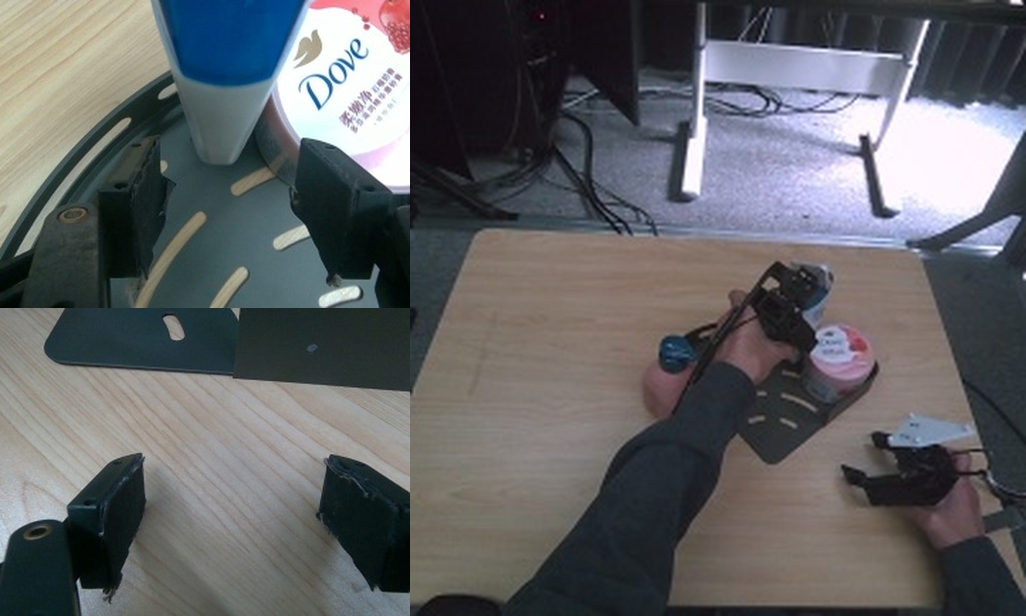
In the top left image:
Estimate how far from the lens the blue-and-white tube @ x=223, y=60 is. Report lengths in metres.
0.058
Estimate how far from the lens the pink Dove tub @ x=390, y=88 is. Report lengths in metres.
0.124
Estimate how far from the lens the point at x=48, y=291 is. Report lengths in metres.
0.050
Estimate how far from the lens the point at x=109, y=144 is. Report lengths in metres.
0.186
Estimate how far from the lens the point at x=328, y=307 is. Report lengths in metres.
0.175
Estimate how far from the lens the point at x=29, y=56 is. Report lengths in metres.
0.213
